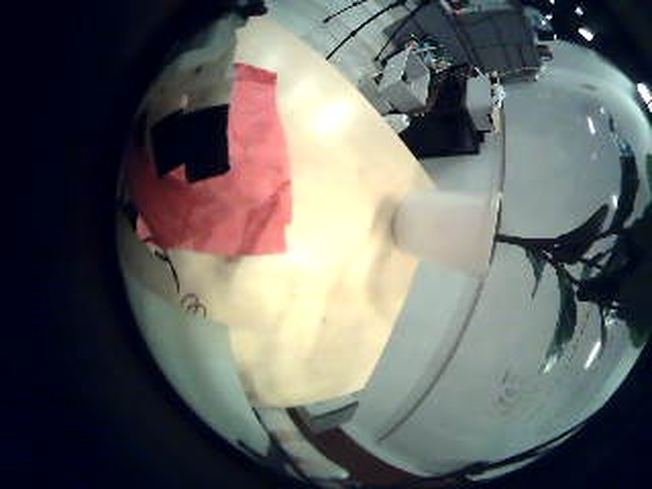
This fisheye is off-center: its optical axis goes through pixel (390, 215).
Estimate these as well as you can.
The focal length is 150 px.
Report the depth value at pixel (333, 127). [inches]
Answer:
Looks like 8.6 in.
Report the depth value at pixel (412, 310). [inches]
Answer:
Looks like 32.5 in.
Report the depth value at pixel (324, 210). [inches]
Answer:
Looks like 9.1 in.
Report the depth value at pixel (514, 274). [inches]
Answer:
Looks like 23.4 in.
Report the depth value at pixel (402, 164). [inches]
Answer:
Looks like 13.7 in.
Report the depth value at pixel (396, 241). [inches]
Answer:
Looks like 13.9 in.
